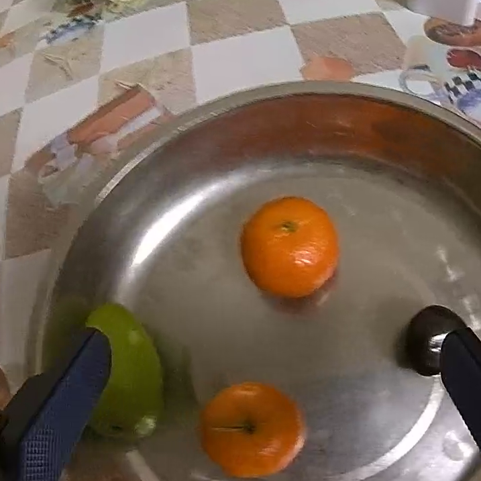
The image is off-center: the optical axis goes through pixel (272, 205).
Q: From the gripper camera's point of view, where exactly is the green mango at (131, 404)? Please answer with x, y, z in centimeters using the axes x right, y up, z forward.
A: (-5.3, -7.1, 13.8)
